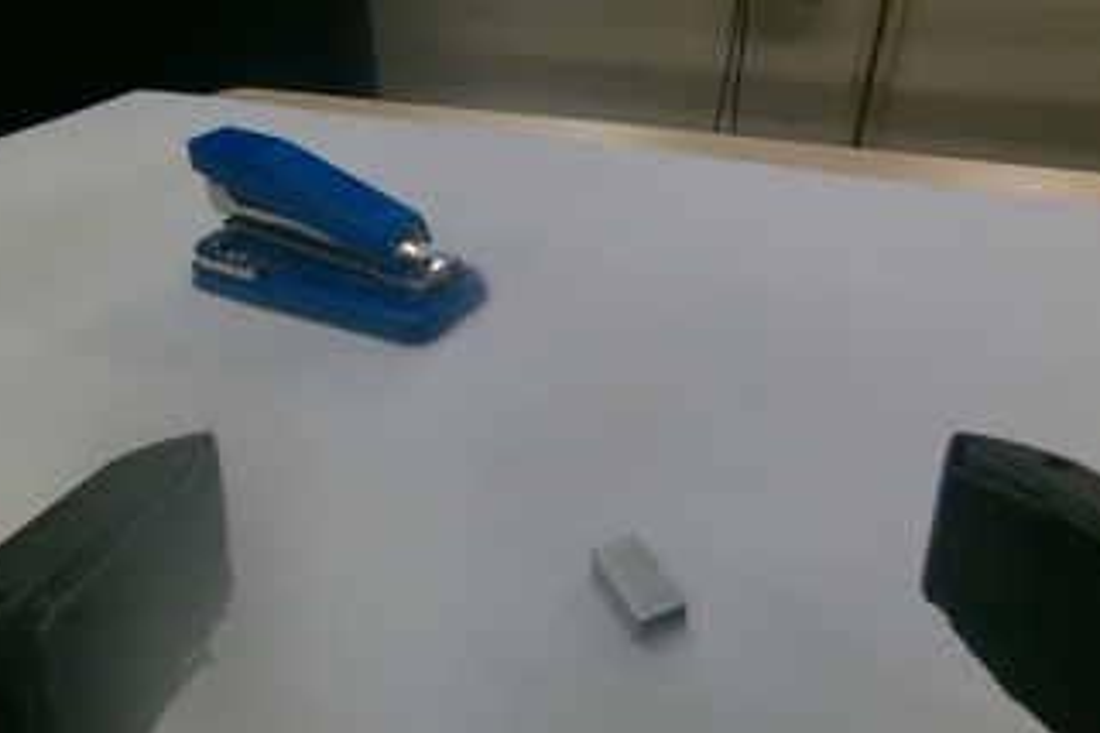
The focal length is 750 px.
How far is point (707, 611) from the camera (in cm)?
17.6
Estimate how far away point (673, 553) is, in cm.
19.0
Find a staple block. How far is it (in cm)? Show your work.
Pixel: (642, 587)
Edges: (611, 542), (665, 629)
Span in the image = sqrt((665 - 611)^2 + (629 - 542)^2) = 102 px
Real span ≈ 2.4 cm
Depth = focal length * real span / span in the image = 750 * 2.4 / 102 = 17.6 cm
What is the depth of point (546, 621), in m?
0.177
